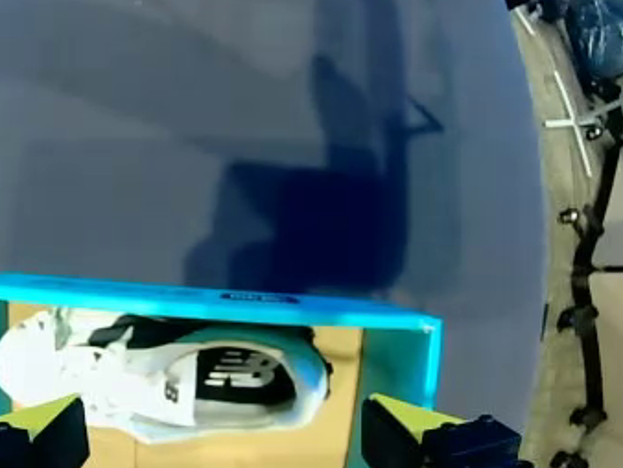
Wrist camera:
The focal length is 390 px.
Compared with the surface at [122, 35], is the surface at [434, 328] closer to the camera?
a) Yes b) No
a
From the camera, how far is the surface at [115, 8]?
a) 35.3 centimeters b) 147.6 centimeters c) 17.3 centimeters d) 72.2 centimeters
a
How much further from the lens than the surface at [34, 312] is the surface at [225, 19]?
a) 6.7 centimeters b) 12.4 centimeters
a
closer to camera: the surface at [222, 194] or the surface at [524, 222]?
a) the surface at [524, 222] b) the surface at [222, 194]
b
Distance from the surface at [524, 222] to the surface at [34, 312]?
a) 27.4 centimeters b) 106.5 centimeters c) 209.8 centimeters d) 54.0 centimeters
d
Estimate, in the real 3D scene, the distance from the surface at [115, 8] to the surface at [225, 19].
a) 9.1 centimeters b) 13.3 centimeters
b
